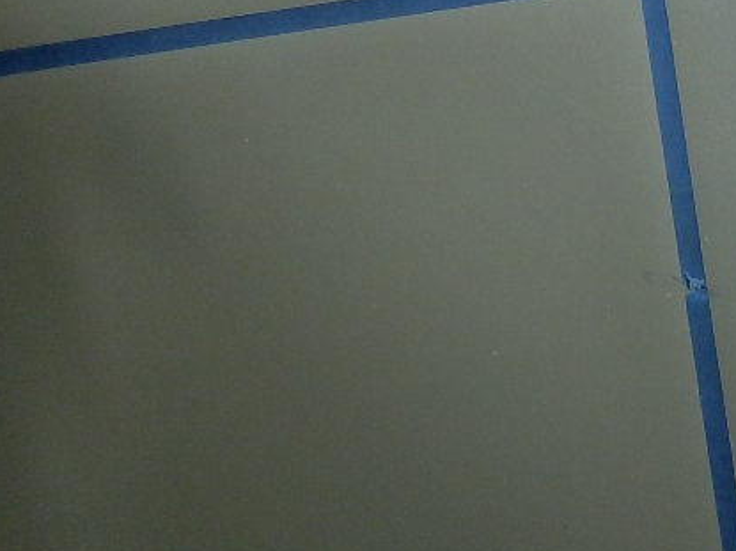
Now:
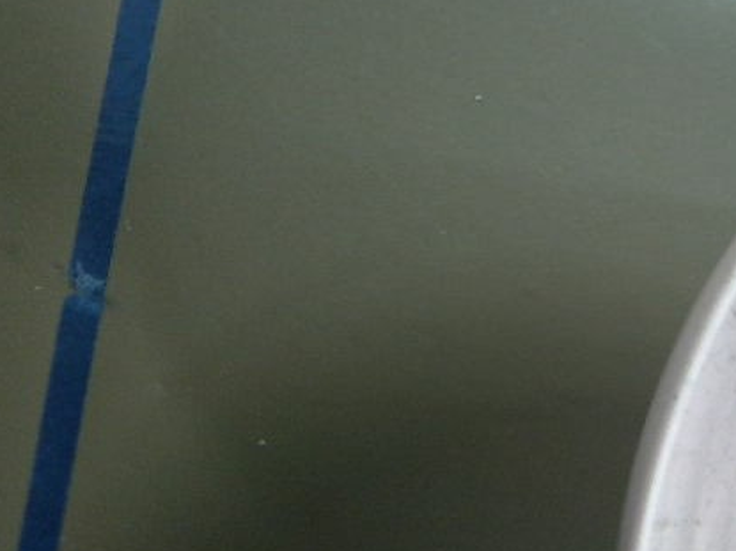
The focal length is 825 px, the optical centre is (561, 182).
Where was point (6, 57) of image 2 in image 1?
[604, 159]
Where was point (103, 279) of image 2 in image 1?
[703, 278]
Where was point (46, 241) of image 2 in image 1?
[664, 265]
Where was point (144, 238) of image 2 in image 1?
[718, 245]
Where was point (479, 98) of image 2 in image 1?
out of view
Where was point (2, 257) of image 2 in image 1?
[643, 282]
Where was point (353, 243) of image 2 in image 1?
out of view
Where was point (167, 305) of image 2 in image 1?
out of view
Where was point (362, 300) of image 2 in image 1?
out of view
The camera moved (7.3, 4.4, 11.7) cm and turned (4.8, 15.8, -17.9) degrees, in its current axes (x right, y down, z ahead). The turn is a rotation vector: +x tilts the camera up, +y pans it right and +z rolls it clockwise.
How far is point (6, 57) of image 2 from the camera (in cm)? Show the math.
Same point in image 1: (604, 159)
Lens distortion: small
With the camera's turn undone = (604, 159) rotated by (-4.8, -15.8, 17.9) degrees = (371, 206)
Shift in x = 371 - 6 = 365 px
Pixels from centre = 371 - 561 = -190 px
Depth = (focal length * move right - pixels from centre * move ahead) / shift = (825 * 7.3 - (-190) * 11.7) / 365 = (6022.5 - (-2223)) / 365 = 8245.5 / 365 = 22.6 cm
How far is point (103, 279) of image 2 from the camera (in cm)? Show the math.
Same point in image 1: (703, 278)
Lens distortion: small
With the camera's turn undone = (703, 278) rotated by (-4.8, -15.8, 17.9) degrees = (430, 352)
Shift in x = 430 - 103 = 327 px
Pixels from centre = 430 - 561 = -131 px
Depth = (focal length * move right - pixels from centre * move ahead) / shift = (825 * 7.3 - (-131) * 11.7) / 327 = (6022.5 - (-1532.7)) / 327 = 7555.2 / 327 = 23.1 cm
